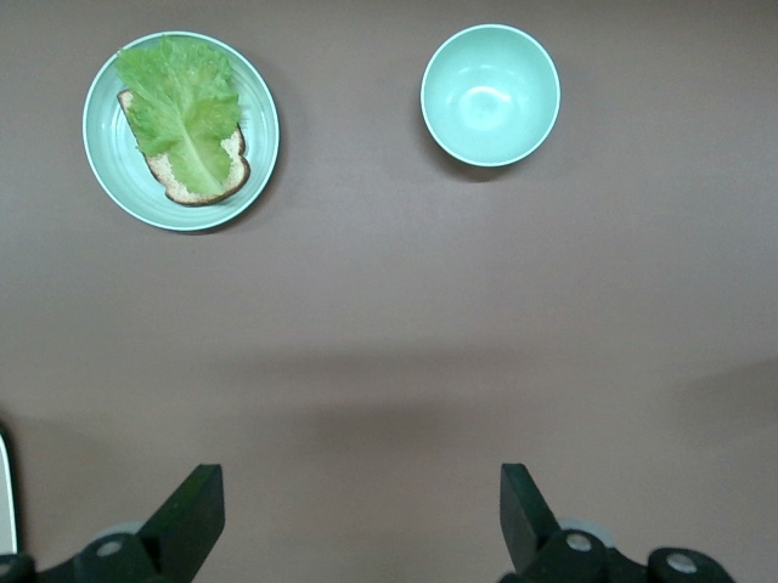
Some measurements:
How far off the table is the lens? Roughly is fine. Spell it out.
Fifty-two centimetres.

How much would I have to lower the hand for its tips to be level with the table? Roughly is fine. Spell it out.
Thirty-seven centimetres.

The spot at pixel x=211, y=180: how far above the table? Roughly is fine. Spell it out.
Four centimetres.

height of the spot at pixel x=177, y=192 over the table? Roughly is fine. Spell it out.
Three centimetres.

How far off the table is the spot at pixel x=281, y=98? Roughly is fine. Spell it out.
Zero centimetres.

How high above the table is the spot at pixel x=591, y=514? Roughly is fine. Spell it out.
Zero centimetres.

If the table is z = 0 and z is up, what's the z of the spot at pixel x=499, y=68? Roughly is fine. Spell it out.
Two centimetres.

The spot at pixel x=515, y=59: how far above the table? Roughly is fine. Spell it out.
Three centimetres.

